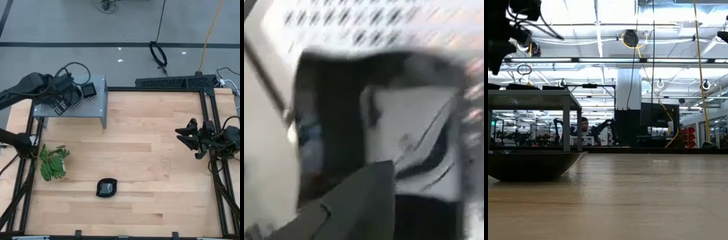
[INFO] lens-to-square plate @ (390,119) distance: 191 millimetres.
[INFO] more distant: point (448,199) or point (318,134): Point (318,134).
[INFO] point (475,74) z-depth: 170 millimetres.
[INFO] camera depth of point (420,111): 181 millimetres.
